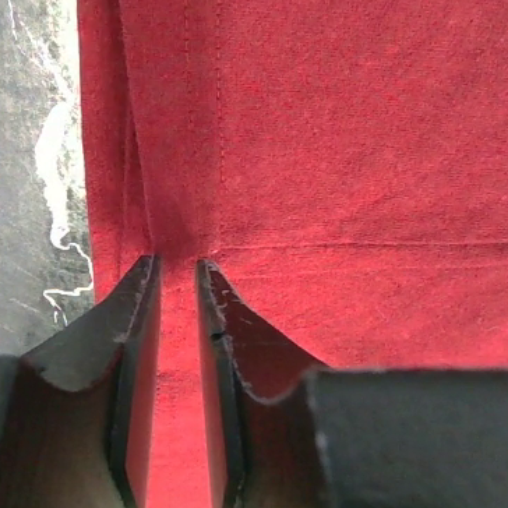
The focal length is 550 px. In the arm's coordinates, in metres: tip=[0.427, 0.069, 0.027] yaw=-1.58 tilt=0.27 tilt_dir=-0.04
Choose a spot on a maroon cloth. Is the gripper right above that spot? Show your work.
Maroon cloth: at (355, 66)
Spot straight below the gripper: (178, 255)
Error right in the picture ≈ 0.039 m
Error up in the picture ≈ 0.056 m
Picture right, in the arm's axes = (cos(yaw), sin(yaw)) = (cos(-1.58), sin(-1.58)) = (-0.009, -1.000)
Picture up, in the arm's axes = (-sin(yaw), cos(yaw)) = (1.000, -0.009)
Move = error right × picture right + error up × picture up = 0.039 × (-0.009, -1.000) + 0.056 × (1.000, -0.009) = (0.056, -0.040) m
Target = tip + move = (0.427, 0.069) + (0.056, -0.040) = (0.483, 0.029) m
Length of the move = √(0.056² + (-0.040)²) = 0.069 m
Lined up (within 0.02 m)? 0.069 ≥ 0.02, so no
